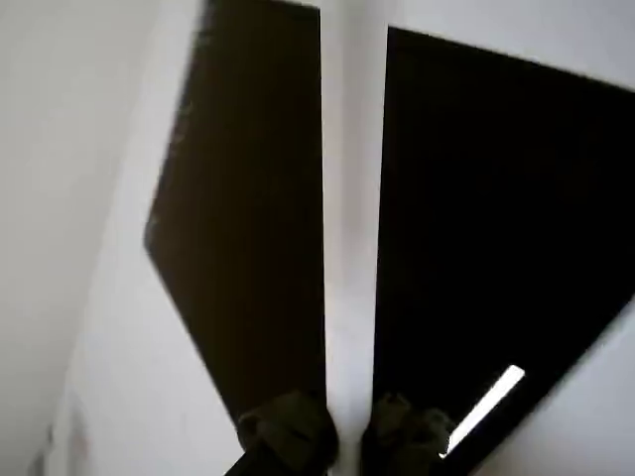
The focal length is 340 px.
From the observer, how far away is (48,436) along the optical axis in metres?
0.546

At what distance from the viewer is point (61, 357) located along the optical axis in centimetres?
46.9

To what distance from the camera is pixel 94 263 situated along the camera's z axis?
413mm

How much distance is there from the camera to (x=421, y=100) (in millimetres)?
119

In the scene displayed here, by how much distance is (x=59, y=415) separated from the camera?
0.542 metres

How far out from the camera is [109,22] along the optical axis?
0.312 m

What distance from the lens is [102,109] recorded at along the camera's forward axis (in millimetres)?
338

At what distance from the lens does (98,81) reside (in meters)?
0.328

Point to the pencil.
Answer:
(349, 198)

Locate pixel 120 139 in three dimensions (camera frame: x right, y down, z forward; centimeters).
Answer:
(-17.3, -12.4, 35.3)
